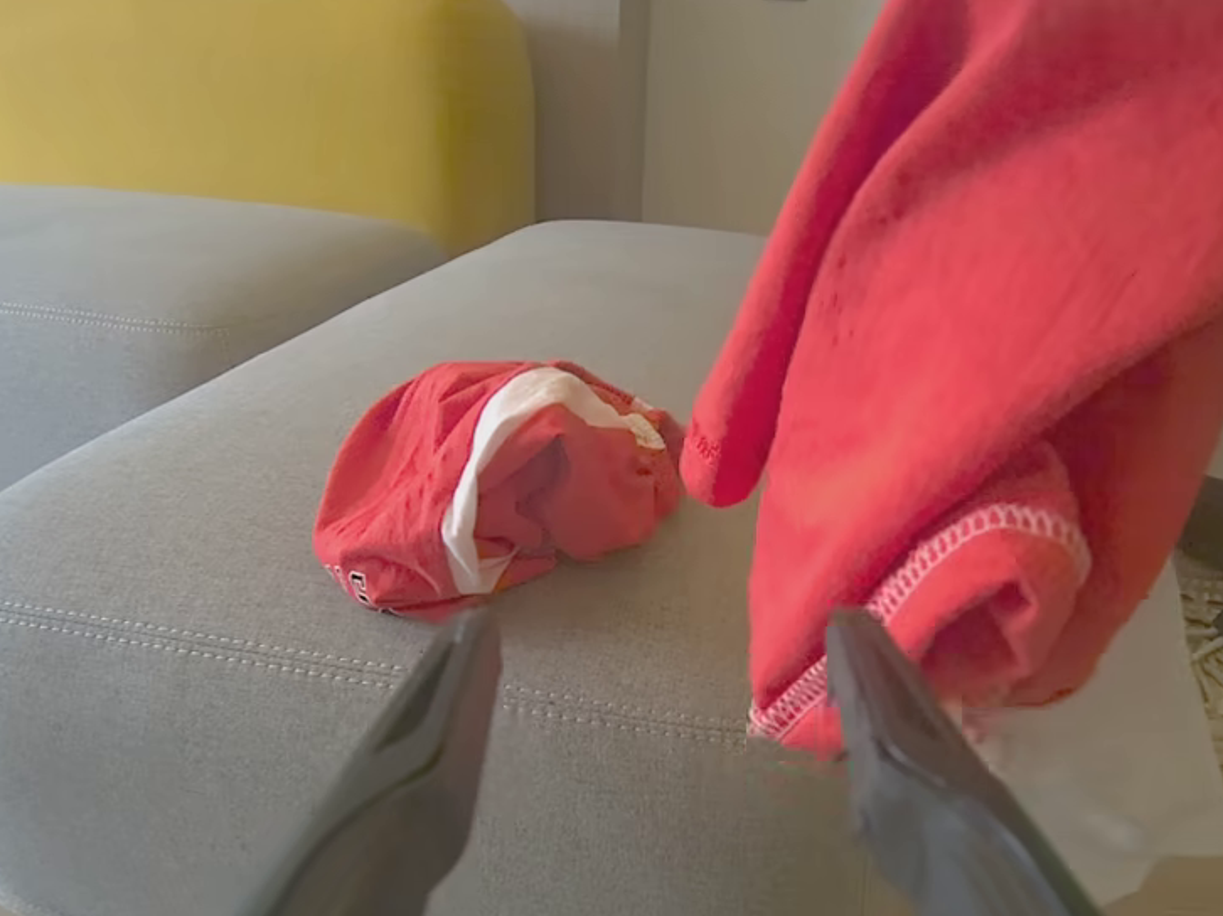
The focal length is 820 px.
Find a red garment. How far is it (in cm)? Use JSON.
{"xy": [509, 463], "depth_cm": 33.3}
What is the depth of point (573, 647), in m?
0.376
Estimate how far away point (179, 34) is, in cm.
110.0
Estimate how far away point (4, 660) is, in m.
0.397
